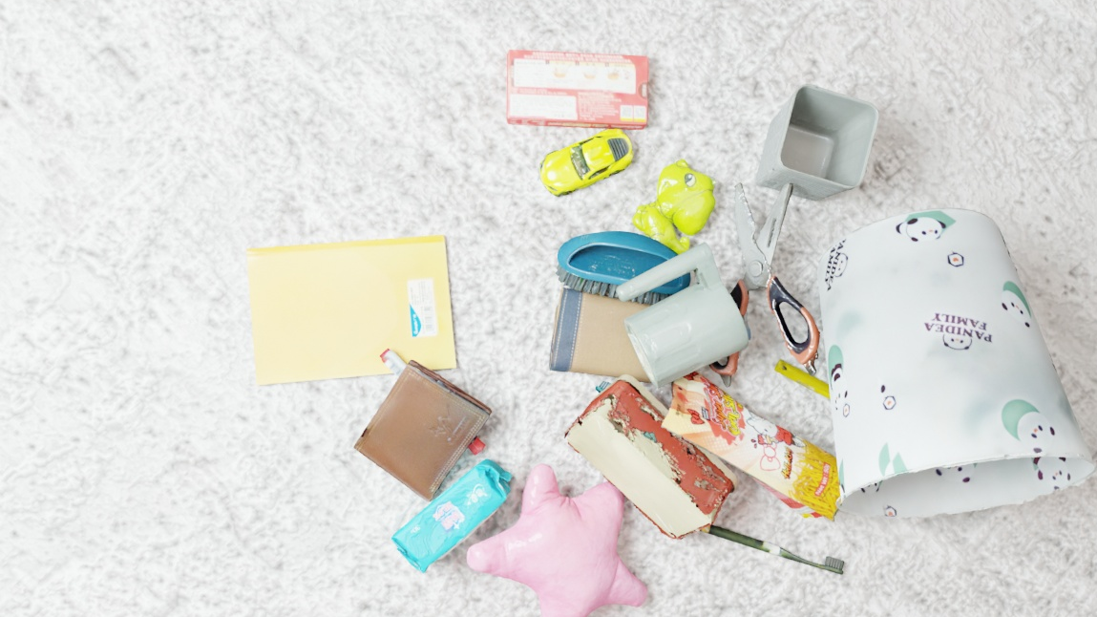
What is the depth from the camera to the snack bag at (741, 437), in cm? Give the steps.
Edges: (671, 394), (839, 497)
True span across the line of sight ≈ 20.5 cm
Span in pixels = √((839 - 671)² + (497 - 394)²) = 197 px
Focal length ≈ 880 px
Depth = focal length × true span / span in pixels = 880 × 20.5 / 197 = 91.6 cm
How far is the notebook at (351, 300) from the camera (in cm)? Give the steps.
Edges: (251, 317), (451, 300)
True span across the line of sight ≈ 21.1 cm
Span in pixels = √((451 - 251)² + (317 - 300)²) = 201 px
Depth = focal length × true span / span in pixels = 880 × 21.1 / 201 = 92.4 cm
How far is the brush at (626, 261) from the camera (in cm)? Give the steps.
Edges: (557, 253), (690, 277)
True span across the line of sight ≈ 14.1 cm
Span in pixels = √((690 - 557)² + (277 - 253)²) = 135 px
Depth = focal length × true span / span in pixels = 880 × 14.1 / 135 = 91.9 cm
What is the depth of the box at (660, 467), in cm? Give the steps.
Edges: (589, 403), (714, 521)
True span across the line of sight ≈ 17.6 cm
Span in pixels = √((714 - 589)² + (521 - 403)²) = 172 px
Depth = focal length × true span / span in pixels = 880 × 17.6 / 172 = 90.0 cm
